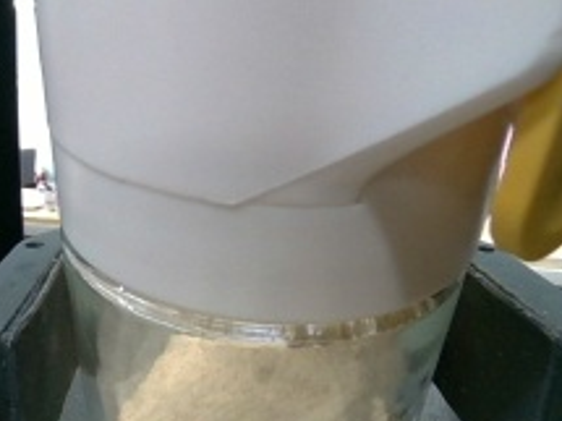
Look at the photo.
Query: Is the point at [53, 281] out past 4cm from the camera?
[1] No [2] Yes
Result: 2
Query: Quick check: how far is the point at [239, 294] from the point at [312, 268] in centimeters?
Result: 0.9cm
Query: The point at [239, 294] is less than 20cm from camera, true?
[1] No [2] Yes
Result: 2
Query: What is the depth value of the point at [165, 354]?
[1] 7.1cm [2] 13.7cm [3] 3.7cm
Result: 1
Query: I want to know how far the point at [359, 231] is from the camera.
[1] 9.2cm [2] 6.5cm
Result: 2
